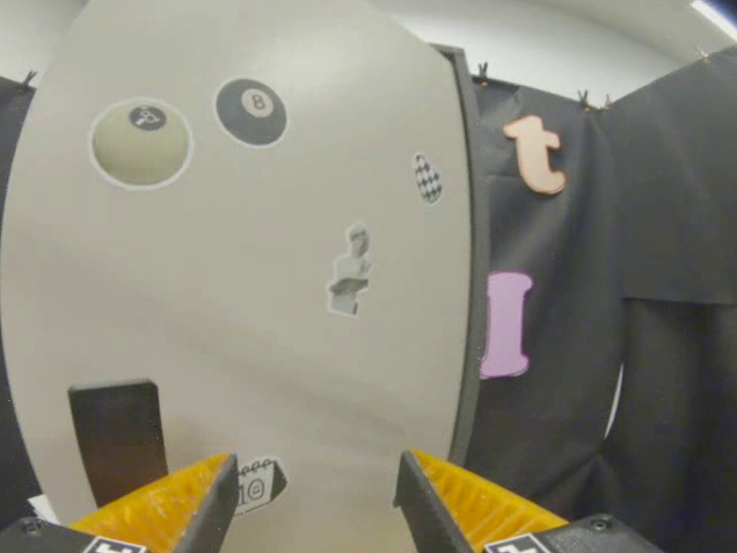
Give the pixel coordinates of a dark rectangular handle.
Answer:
(117, 437)

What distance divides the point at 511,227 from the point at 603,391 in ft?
2.04

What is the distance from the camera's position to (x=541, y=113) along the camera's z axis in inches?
37.35

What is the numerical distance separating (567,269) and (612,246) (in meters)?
0.20

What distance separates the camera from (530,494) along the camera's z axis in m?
0.93

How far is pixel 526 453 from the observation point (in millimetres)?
933

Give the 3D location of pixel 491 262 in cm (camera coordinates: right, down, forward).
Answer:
(31.4, -4.6, 93.0)

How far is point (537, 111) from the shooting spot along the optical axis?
94.7 centimetres

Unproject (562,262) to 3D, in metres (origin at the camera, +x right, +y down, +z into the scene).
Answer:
(0.533, -0.059, 0.945)

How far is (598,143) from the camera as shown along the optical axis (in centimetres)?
96.3

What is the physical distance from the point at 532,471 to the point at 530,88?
1312mm

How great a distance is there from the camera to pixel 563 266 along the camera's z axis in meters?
0.94

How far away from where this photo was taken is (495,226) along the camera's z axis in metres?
0.93

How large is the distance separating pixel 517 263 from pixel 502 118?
46.7cm

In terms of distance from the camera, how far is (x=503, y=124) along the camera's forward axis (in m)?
0.94
